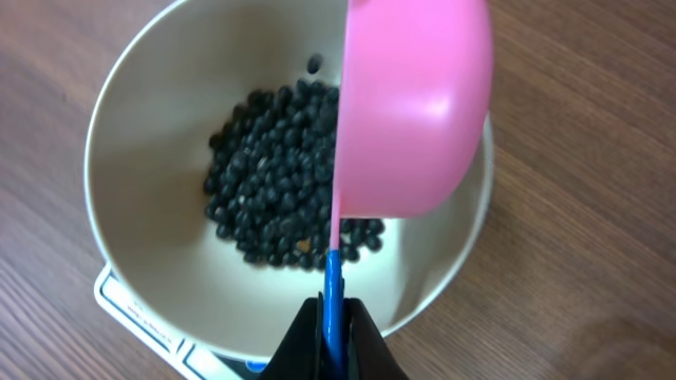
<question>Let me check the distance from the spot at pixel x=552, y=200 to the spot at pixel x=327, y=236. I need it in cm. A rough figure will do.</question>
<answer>16 cm</answer>
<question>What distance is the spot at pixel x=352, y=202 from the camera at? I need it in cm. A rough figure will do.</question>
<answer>10 cm</answer>
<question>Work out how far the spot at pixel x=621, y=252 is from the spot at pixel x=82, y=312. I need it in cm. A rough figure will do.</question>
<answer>37 cm</answer>
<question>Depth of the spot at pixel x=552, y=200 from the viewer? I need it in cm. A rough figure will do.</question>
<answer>23 cm</answer>
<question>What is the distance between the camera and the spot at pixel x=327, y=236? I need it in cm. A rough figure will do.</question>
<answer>19 cm</answer>
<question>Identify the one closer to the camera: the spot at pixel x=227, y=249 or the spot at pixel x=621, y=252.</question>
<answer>the spot at pixel x=227, y=249</answer>
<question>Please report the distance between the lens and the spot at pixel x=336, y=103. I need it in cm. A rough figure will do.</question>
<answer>20 cm</answer>
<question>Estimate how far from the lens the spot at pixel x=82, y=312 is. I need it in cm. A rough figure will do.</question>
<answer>24 cm</answer>
